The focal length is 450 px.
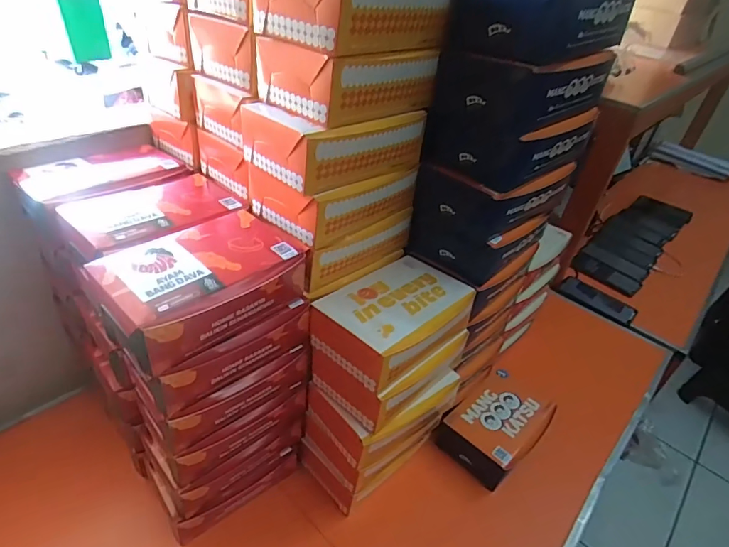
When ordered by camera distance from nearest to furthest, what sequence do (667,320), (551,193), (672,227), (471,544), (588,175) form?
(551,193) < (471,544) < (588,175) < (667,320) < (672,227)

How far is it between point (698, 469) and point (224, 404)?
1.969m

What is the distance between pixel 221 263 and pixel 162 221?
0.343 feet

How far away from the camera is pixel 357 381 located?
50.0cm

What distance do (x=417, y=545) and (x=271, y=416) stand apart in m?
0.283

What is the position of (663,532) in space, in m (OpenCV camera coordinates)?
(0.938, 0.813, 1.424)

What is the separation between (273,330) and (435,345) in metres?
0.192

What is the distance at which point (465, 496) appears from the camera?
67.0 centimetres

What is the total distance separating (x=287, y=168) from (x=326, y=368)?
23.9 centimetres

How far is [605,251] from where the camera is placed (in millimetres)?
1322

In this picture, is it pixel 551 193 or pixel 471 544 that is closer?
pixel 551 193

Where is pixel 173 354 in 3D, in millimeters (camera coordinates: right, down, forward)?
(-167, 71, 398)

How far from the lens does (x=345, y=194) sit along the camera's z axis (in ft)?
1.556

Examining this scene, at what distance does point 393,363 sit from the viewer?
46.9 cm

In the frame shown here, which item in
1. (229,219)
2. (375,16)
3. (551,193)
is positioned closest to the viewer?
(375,16)

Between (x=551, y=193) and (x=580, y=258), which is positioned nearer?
(x=551, y=193)

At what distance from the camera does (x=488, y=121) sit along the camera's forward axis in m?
0.478

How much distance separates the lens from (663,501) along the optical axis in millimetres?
1477

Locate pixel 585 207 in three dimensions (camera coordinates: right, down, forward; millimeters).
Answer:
(510, -153, 1045)

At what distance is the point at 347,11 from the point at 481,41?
15.8 centimetres

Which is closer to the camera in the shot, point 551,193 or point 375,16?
point 375,16

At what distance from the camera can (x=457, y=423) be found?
0.698m

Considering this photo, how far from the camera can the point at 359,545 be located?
60.2 cm
